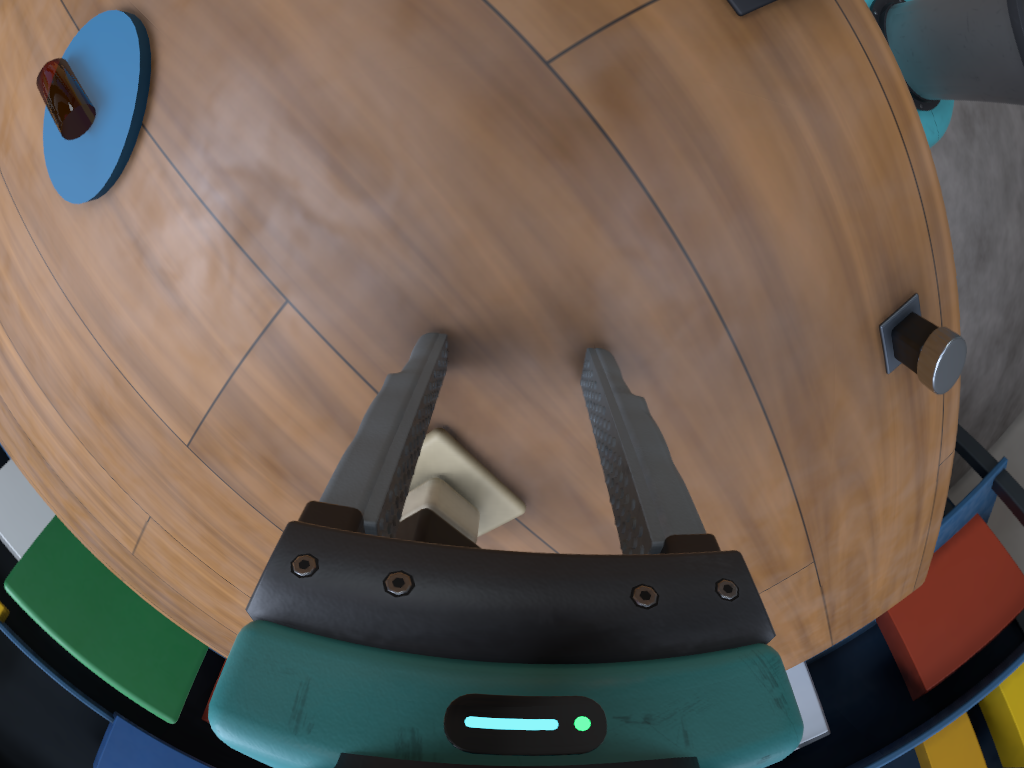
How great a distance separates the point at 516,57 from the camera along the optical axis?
0.367 feet

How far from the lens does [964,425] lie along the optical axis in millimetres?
1047

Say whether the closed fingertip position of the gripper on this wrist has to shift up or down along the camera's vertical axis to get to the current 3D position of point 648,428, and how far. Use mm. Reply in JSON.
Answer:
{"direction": "down", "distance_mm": 23}

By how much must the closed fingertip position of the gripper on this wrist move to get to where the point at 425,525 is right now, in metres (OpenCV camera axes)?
(-0.036, 0.067, -0.013)

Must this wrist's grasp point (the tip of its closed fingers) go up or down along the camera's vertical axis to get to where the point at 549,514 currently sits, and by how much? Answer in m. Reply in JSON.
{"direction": "down", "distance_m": 0.080}

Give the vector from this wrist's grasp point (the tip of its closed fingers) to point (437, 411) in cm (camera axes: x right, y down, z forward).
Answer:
(-3.5, 2.3, 1.4)

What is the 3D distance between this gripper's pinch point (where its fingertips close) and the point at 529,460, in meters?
0.054

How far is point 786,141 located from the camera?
11.8 cm

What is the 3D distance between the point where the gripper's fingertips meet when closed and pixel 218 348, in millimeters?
148

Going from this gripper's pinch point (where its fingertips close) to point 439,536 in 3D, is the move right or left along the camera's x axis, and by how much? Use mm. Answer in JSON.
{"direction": "left", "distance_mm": 31}

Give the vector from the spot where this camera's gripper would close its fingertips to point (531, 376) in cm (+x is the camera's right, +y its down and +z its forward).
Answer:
(0.7, 0.7, 0.5)

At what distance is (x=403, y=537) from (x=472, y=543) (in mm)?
33

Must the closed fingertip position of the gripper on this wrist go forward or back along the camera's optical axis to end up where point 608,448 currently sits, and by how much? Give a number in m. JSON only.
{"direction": "back", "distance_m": 0.048}

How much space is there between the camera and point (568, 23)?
0.342 feet

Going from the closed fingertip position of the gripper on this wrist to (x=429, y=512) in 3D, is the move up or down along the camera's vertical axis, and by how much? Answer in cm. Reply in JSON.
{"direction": "down", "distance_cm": 6.3}

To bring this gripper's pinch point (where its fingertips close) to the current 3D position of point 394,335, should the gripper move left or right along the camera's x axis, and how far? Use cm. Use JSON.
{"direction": "left", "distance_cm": 5.0}

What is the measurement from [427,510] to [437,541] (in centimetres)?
1.4

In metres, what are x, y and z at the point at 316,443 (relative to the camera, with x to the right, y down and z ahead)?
(-0.101, 0.031, 0.194)

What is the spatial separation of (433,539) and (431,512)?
0.042 ft

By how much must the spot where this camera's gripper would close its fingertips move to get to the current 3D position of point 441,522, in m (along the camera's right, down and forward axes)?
(-0.031, 0.068, -0.005)
